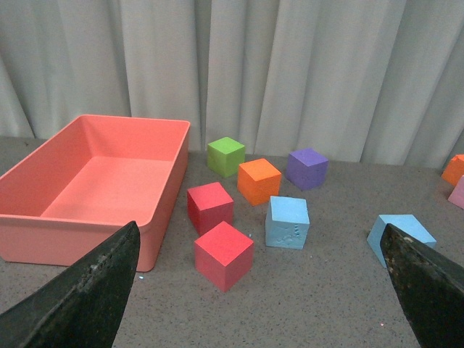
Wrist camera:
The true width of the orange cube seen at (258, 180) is 83 mm.
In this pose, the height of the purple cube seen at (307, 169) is 64 mm.
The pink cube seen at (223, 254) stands 58 mm high.
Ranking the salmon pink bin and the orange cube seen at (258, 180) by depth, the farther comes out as the salmon pink bin.
